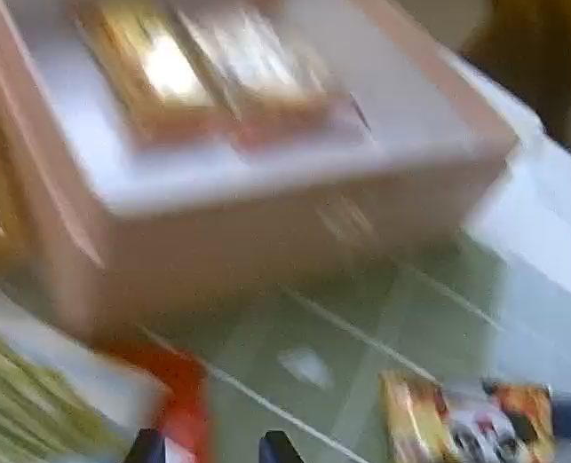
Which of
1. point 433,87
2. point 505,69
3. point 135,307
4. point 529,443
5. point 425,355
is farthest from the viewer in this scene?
point 505,69

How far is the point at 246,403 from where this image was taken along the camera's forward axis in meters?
0.227

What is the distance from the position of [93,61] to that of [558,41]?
54.4 centimetres

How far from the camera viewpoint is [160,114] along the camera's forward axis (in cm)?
28.4

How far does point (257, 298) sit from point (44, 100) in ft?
0.358

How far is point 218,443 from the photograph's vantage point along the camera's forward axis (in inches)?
8.41

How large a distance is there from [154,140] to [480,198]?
0.148 m

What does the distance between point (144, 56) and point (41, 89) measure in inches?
4.62

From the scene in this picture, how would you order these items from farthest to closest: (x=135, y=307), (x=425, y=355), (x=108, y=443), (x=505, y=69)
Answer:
1. (x=505, y=69)
2. (x=425, y=355)
3. (x=135, y=307)
4. (x=108, y=443)

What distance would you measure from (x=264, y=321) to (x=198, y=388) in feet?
0.139

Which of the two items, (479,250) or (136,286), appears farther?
(479,250)

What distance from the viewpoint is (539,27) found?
64.3 cm

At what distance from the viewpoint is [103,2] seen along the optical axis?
13.07 inches

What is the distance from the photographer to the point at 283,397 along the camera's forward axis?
9.25 inches

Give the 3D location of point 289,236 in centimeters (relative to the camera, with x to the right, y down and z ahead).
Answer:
(0.1, 0.2, 22.3)

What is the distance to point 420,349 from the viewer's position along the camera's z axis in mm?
274

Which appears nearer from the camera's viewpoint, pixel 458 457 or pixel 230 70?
pixel 458 457

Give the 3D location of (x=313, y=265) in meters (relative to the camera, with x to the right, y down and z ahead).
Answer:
(0.011, 0.013, 0.253)

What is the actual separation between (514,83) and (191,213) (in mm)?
582

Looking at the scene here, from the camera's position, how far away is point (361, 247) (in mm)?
263

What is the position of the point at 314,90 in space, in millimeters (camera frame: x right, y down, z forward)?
(16, -73, 336)

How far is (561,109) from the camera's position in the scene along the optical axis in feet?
2.367

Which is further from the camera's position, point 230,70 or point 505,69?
point 505,69
